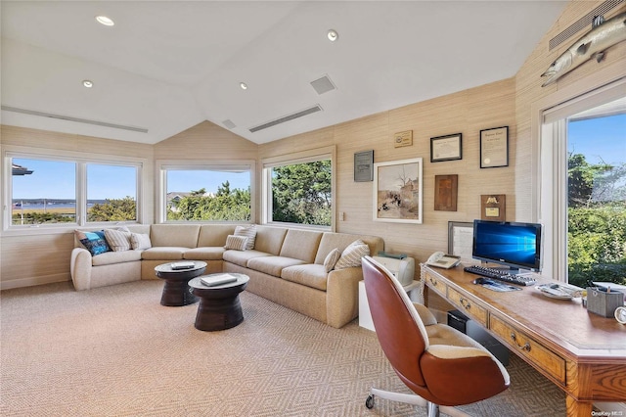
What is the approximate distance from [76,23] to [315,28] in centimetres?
245

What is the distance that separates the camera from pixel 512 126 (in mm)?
2523

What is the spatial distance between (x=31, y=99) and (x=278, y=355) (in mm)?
4758

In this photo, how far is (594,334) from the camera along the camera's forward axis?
108 cm

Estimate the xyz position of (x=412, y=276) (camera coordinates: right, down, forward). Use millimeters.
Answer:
(1137, 778, 3104)

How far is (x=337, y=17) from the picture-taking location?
97.1 inches

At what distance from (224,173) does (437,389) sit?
530 cm

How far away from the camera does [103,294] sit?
3893 mm

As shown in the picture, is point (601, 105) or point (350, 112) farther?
point (350, 112)

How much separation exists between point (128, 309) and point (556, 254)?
4417mm

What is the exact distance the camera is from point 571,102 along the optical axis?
184cm

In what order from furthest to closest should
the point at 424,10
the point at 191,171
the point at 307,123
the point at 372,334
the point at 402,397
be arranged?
the point at 191,171, the point at 307,123, the point at 372,334, the point at 424,10, the point at 402,397

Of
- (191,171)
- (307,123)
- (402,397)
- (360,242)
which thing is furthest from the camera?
(191,171)

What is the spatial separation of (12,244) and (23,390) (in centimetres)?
354

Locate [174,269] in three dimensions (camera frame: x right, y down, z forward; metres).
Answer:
(-1.77, 0.78, 3.46)

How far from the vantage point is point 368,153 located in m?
3.69

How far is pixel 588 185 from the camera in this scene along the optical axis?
1924mm

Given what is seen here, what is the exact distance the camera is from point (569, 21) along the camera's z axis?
1.82 metres

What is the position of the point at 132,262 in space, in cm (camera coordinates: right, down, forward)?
(-301, 91, 452)

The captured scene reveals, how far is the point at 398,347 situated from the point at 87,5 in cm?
382

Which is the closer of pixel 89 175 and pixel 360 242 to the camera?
pixel 360 242

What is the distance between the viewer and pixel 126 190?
5.36 m

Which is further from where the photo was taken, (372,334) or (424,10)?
(372,334)
